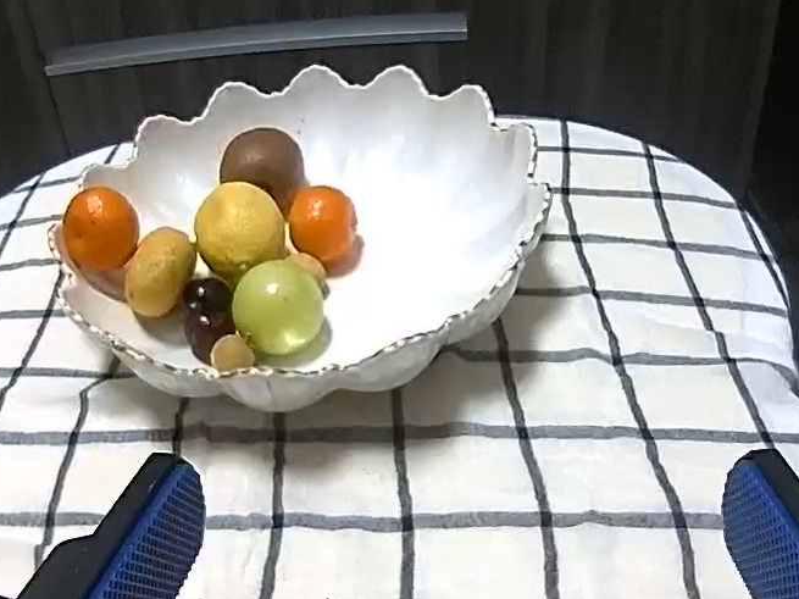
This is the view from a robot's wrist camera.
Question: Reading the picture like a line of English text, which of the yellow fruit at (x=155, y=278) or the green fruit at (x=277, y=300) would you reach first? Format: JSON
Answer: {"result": "the yellow fruit"}

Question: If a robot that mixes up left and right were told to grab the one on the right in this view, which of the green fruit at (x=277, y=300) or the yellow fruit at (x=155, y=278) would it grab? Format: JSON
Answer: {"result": "the yellow fruit"}

